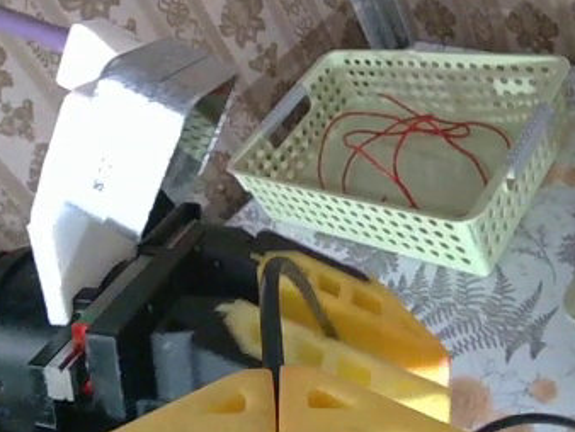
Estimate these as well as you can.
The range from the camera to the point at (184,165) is 7.2 in.
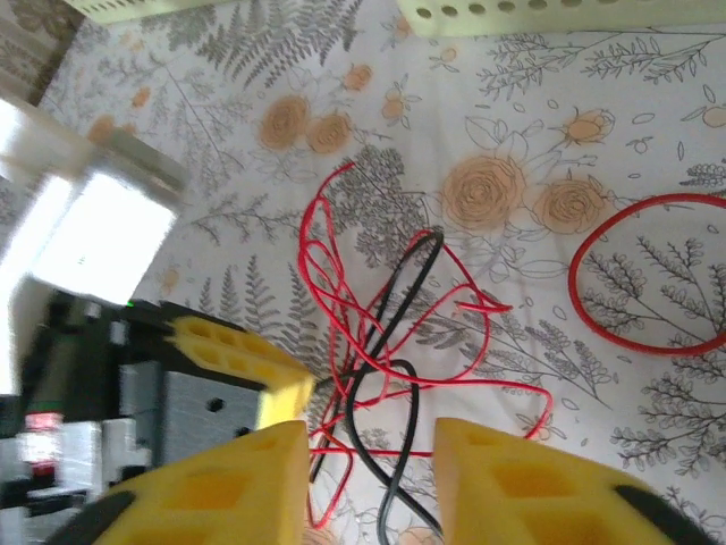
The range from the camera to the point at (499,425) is 7.3 in.
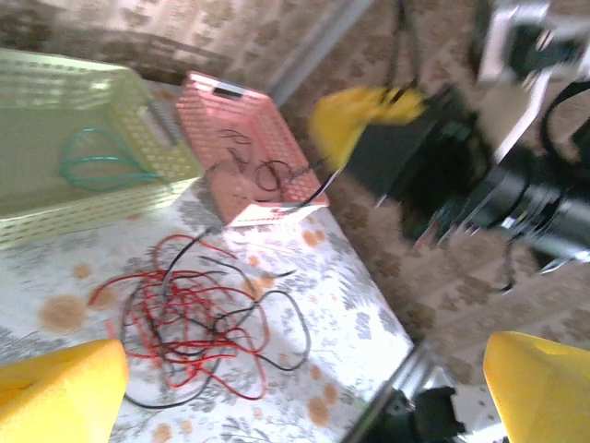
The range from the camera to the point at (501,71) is 6.7 in.
